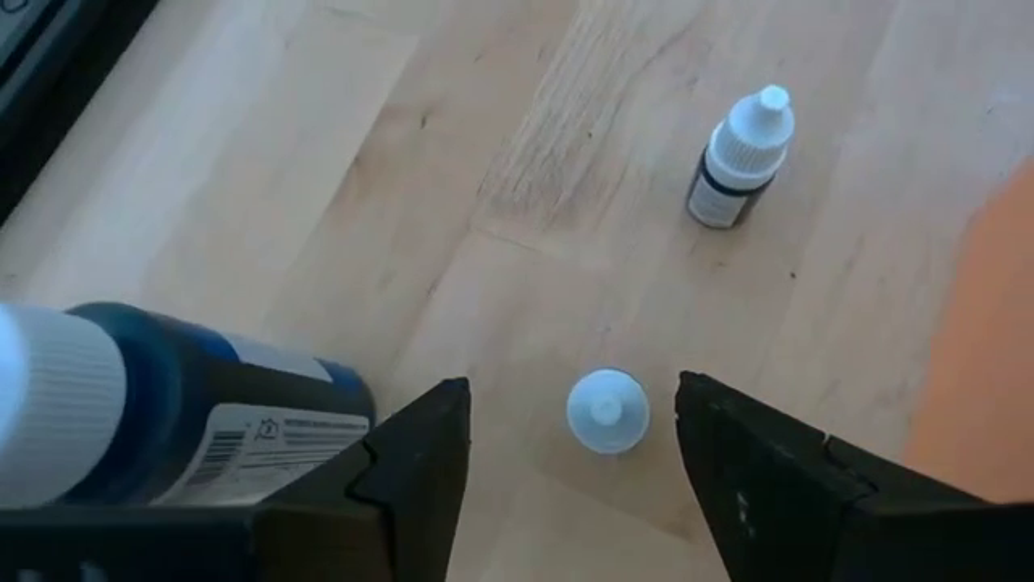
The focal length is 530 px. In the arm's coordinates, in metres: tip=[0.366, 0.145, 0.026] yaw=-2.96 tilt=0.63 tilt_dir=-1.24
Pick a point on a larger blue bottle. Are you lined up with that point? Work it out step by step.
Larger blue bottle: pixel (160, 413)
Spot straight below the gripper: (573, 399)
Error right in the image ~ -0.061 m
Error up in the image ~ -0.006 m
Image right, in the arm's axes = (cos(yaw), sin(yaw)) = (cos(-2.96), sin(-2.96)) = (-0.984, -0.181)
Image up, in the arm's axes = (-sin(yaw), cos(yaw)) = (0.181, -0.984)
Move = error right * image right + error up * image up = -0.061 * (-0.984, -0.181) + (-0.006) * (0.181, -0.984) = (0.059, 0.017) m
New position = tip + move = (0.366, 0.145) + (0.059, 0.017) = (0.425, 0.162) m
Distance to move = sqrt(0.059**2 + 0.017**2) = 0.061 m
Lined up (within 0.02 m)? 0.061 >= 0.02, so no
